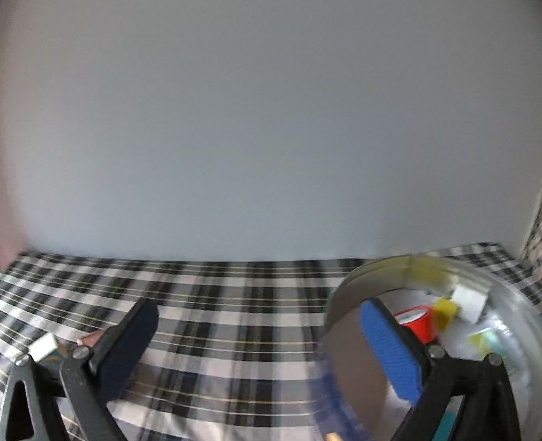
**Question:** Find the distance between the red jar located at column 417, row 323 and the camera.
**Answer:** 6.7 in

**Question:** Identify the one closer to the camera: the spot at column 64, row 331 or the spot at column 443, row 145.
**Answer:** The spot at column 64, row 331

**Question:** Let me know whether the yellow block located at column 447, row 311 is farther from the camera than 5 in. (yes/no)
**Answer:** Yes

**Question:** Determine whether the round metal tin located at column 345, row 289 is located at a distance greater than 20 in from the camera. (yes/no)
**Answer:** No

**Question:** Let me know the depth of the spot at column 194, row 349.
**Answer:** 8.4 in

**Question:** Is the spot at column 202, row 215 further away from the camera than the spot at column 306, row 438? (yes/no)
**Answer:** Yes

